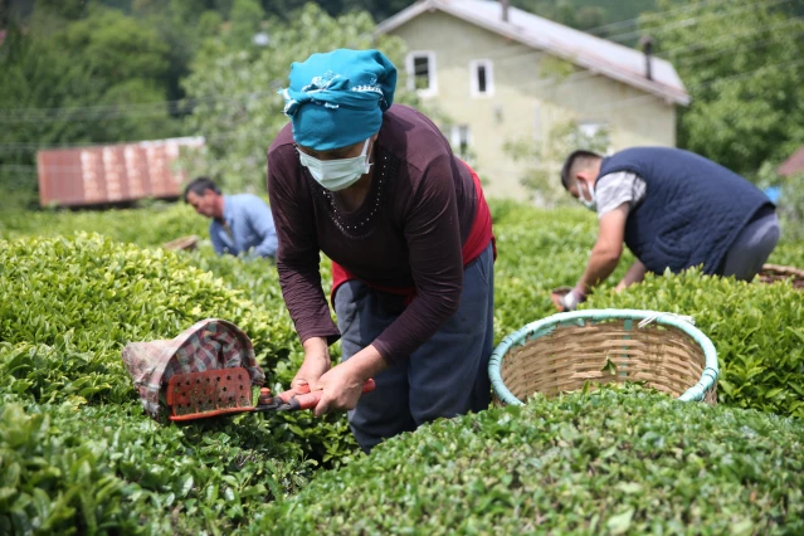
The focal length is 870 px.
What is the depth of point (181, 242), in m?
7.451
